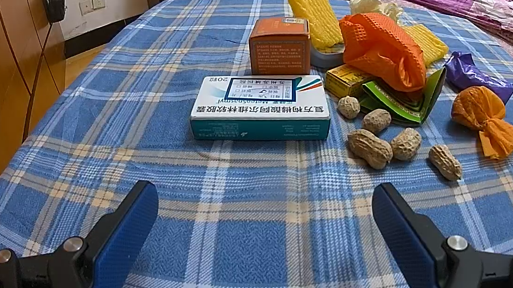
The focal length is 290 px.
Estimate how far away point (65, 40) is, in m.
1.547
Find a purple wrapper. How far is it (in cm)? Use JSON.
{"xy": [462, 73], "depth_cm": 22.7}
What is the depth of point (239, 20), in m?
0.367
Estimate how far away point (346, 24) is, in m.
0.228
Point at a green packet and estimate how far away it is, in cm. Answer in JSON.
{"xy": [411, 109], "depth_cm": 20.6}
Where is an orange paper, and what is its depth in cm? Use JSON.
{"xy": [380, 48], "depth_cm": 21.4}
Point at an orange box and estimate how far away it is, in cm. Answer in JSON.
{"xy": [279, 41], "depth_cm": 20.3}
